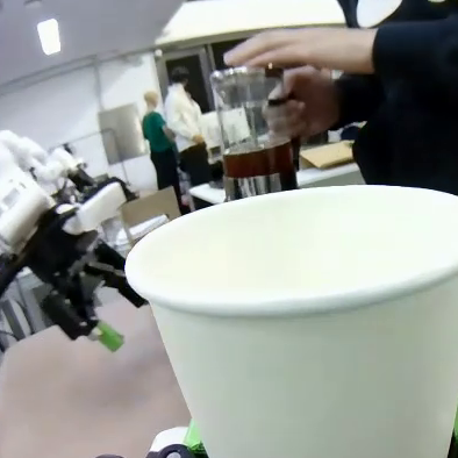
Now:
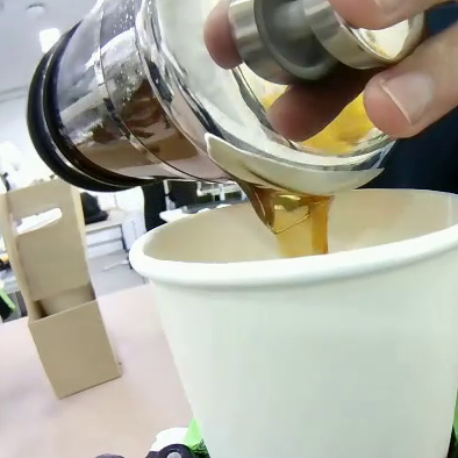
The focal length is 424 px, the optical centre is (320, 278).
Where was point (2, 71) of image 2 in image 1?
[2, 66]
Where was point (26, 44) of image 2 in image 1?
[24, 37]
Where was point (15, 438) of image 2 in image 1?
[164, 399]
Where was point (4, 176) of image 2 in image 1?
[31, 170]
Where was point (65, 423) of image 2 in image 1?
hidden
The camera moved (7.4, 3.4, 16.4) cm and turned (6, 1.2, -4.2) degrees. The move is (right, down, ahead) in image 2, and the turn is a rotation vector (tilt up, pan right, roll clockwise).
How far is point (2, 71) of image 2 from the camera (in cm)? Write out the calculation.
In image 1: (2, 66)
Lens distortion: too large to triangulate
Estimated depth ≈ 347.3 cm
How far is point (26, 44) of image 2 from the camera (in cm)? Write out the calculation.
In image 1: (24, 37)
Lens distortion: too large to triangulate
Estimated depth ≈ 304.1 cm
